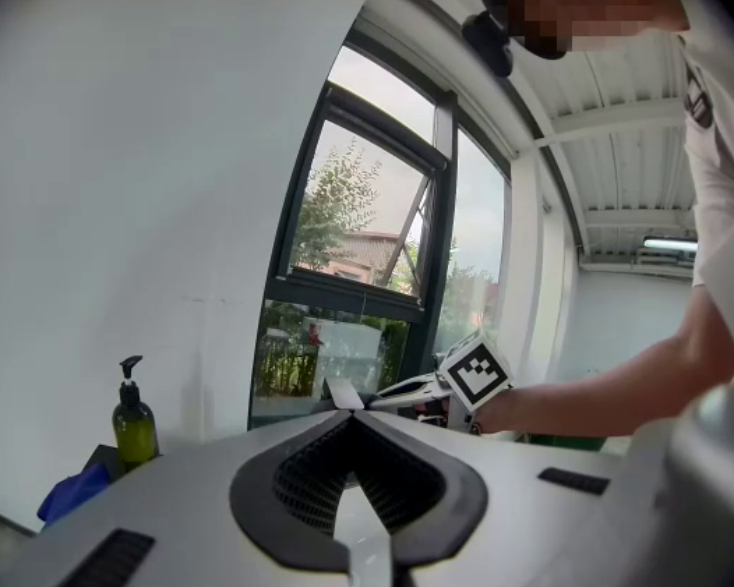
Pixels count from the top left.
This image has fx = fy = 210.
Is point (x=482, y=366) at a shallower depth than point (x=469, y=282)? Reply YES or NO. YES
Point (x=503, y=276) is how far from the camera? Answer in a sentence. The camera is 1687 mm from point (x=503, y=276).
How far away does point (x=336, y=361) sit from the point where this was shot? Tell me briefly. Estimated at 924 mm.
